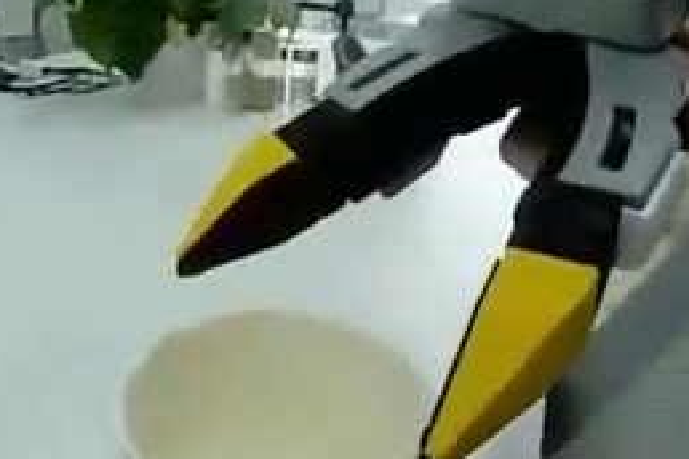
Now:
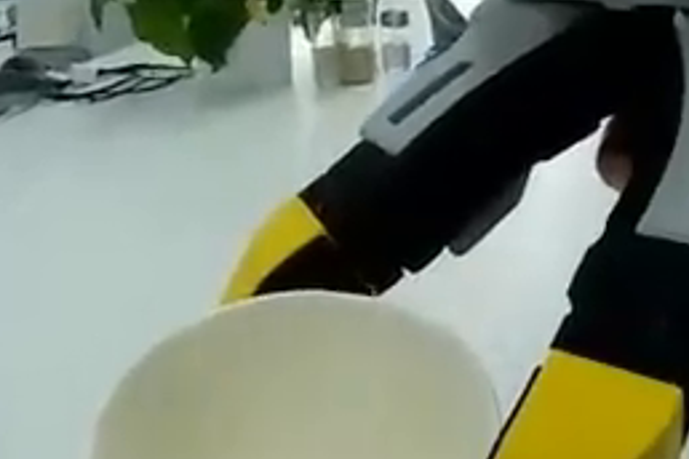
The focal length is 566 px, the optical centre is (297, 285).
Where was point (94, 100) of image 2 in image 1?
[32, 94]
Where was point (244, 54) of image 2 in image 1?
[160, 72]
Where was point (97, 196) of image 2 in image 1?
[0, 175]
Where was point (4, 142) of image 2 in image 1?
out of view
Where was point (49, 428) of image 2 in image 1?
out of view
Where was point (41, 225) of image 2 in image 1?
out of view
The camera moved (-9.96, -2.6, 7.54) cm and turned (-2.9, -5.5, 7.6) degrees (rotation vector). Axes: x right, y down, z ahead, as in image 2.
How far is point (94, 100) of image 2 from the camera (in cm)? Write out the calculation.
Match in image 1: (32, 94)
Lens distortion: too large to triangulate
Depth by eye ≈ 83.7 cm
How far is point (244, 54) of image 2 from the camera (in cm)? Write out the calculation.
Match in image 1: (160, 72)
Lens distortion: too large to triangulate
Depth by eye ≈ 72.3 cm
